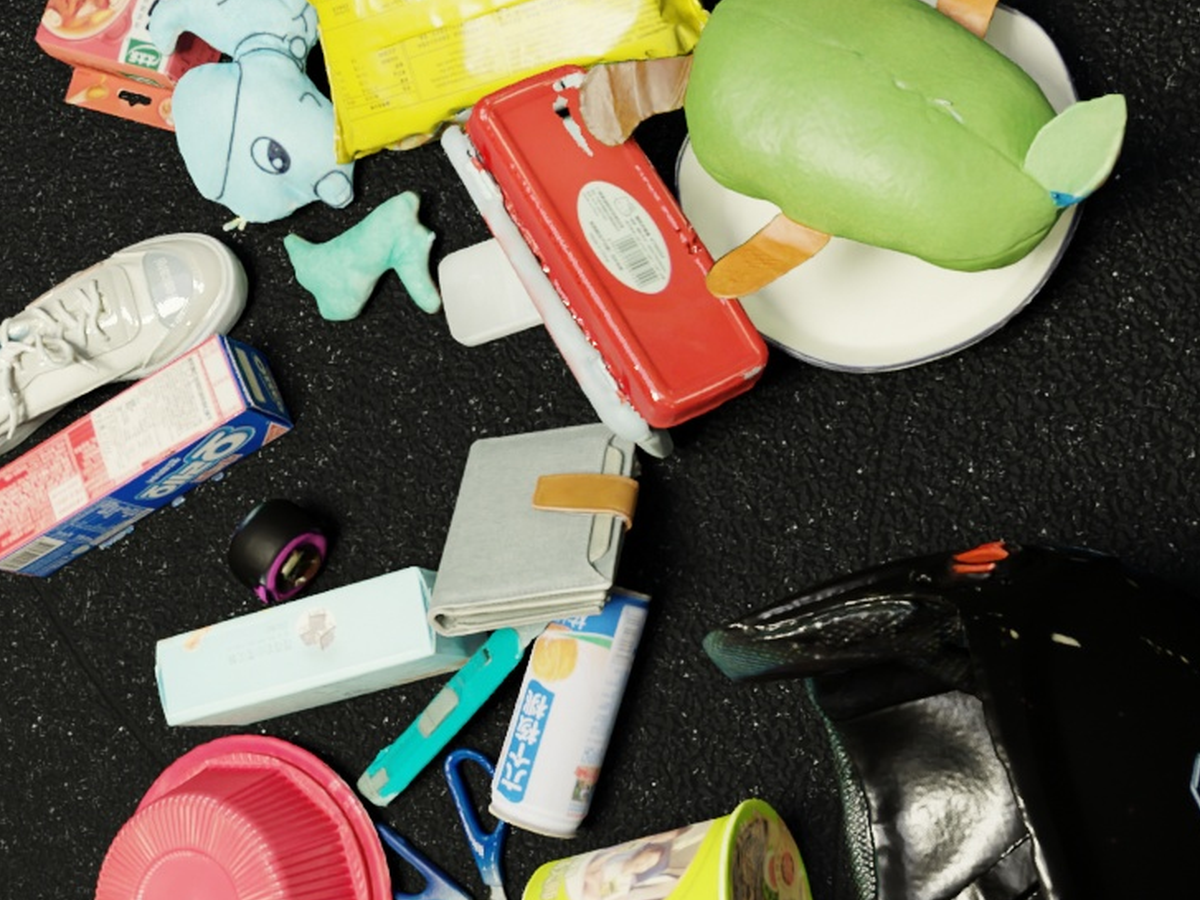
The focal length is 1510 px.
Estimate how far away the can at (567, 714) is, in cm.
80.4
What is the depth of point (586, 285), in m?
0.75
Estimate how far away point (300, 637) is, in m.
0.82
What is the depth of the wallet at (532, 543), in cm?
79.8
